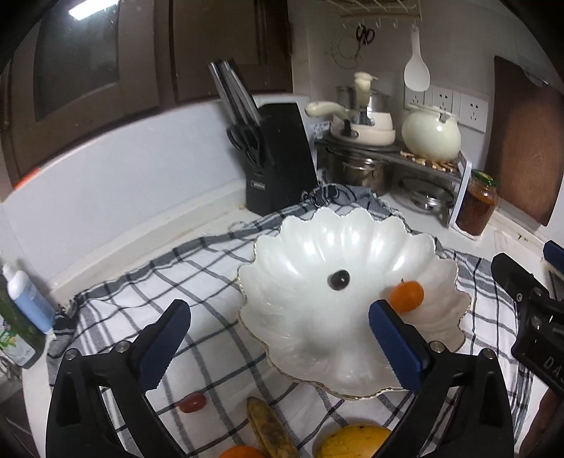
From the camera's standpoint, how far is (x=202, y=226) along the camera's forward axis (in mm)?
453

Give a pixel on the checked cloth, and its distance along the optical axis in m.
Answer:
[197,267], 0.347 m

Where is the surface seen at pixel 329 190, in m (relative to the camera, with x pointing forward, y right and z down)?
(0.470, 0.112, -0.109)

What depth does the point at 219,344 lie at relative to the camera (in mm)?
238

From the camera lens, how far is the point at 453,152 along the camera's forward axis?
348 mm

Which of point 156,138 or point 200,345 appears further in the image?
point 156,138

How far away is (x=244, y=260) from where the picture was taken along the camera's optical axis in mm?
357

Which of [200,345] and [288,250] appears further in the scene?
[288,250]

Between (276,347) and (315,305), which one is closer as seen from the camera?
(276,347)

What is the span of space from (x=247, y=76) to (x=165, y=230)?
16.86 inches

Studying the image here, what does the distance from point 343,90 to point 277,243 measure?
0.41 m

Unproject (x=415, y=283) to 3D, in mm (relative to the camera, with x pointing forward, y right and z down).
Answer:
(239, 177, 57)

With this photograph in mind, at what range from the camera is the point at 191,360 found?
0.718ft

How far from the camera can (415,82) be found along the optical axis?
1.099 feet

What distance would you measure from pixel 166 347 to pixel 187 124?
0.40 meters

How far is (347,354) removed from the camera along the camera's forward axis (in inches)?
8.39

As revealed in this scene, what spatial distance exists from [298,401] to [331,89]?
2.410 ft

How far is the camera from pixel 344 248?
1.104ft

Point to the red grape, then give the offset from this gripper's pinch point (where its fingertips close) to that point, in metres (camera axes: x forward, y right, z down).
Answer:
[192, 403], offset (0.034, -0.090, 0.136)

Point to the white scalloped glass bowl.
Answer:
(338, 246)
